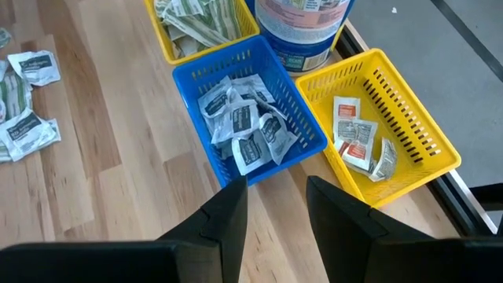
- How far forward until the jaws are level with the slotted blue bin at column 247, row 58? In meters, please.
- For the fingertips to be even with the slotted blue bin at column 247, row 58, the arm must advance 0.23m.
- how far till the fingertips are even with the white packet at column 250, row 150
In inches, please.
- The forward offset of the white packet at column 250, row 150 from the gripper's fingertips along the gripper's pointing direction is 6in.
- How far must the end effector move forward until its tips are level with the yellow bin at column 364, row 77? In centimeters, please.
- Ignoring sideways offset, the yellow bin at column 364, row 77 is ahead of the fingertips along the gripper's pointing direction by 23cm.
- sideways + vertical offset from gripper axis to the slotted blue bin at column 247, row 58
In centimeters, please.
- The sideways and vertical offset from the gripper's axis to the slotted blue bin at column 247, row 58 is 2cm to the left and 4cm up.
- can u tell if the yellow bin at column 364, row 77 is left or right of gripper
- With the gripper as reference, the yellow bin at column 364, row 77 sits to the right.
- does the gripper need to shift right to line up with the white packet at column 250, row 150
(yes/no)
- No.
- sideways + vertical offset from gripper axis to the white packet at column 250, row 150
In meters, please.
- To line the gripper up with the white packet at column 250, row 150 in its own frame, it should move 0.02m to the left and 0.05m down.
